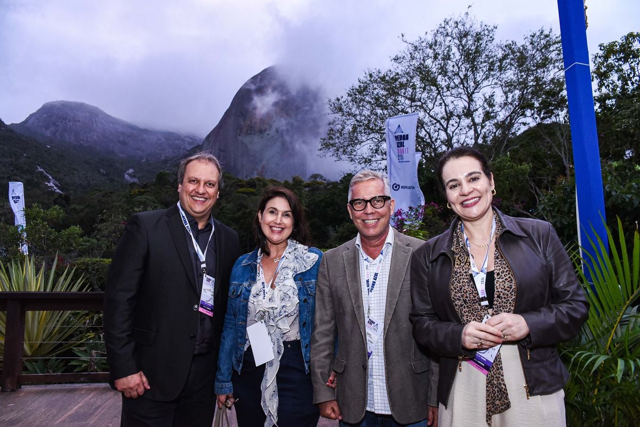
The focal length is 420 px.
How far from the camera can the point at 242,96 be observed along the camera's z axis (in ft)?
243

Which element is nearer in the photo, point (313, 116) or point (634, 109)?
point (634, 109)

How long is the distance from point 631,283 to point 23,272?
6123 mm

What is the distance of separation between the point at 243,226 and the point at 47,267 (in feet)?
28.6

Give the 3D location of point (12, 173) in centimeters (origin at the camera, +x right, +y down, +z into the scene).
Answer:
(-1998, -258, 2753)

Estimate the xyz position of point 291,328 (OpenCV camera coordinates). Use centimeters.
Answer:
(-14, 57, 211)

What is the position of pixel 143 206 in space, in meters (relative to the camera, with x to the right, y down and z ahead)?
(-6.98, -0.26, 16.72)

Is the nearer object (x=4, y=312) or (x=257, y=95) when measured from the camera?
(x=4, y=312)

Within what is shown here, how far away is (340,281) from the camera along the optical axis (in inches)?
80.0

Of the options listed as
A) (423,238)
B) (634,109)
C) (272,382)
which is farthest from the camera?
(634,109)

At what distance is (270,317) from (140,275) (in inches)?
26.8

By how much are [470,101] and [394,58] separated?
3659mm

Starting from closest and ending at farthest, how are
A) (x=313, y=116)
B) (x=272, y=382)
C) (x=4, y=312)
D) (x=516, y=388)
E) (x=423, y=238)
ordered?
(x=516, y=388)
(x=272, y=382)
(x=4, y=312)
(x=423, y=238)
(x=313, y=116)

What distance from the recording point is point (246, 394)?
83.0 inches

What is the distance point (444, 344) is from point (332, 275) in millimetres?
695

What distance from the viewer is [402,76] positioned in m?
17.5

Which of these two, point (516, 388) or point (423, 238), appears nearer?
point (516, 388)

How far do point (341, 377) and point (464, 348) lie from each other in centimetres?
67

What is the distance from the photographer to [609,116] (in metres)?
13.3

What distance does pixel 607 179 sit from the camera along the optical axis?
4.12m

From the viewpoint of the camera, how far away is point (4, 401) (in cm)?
392

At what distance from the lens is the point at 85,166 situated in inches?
1598

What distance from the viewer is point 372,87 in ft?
58.1
